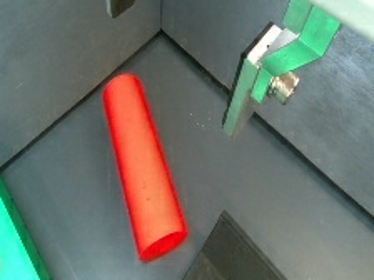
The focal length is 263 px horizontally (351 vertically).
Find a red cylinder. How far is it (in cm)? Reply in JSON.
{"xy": [146, 167], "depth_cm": 25.9}
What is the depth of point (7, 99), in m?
0.302
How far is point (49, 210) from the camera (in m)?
0.286
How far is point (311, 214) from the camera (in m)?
0.285
